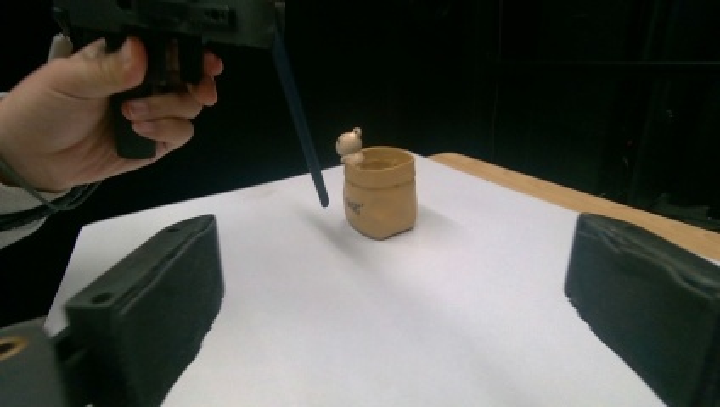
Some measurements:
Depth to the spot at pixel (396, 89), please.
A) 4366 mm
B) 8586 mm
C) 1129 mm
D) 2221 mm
C
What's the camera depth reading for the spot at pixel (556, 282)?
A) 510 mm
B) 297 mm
B
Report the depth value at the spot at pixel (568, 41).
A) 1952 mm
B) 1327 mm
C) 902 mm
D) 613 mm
B
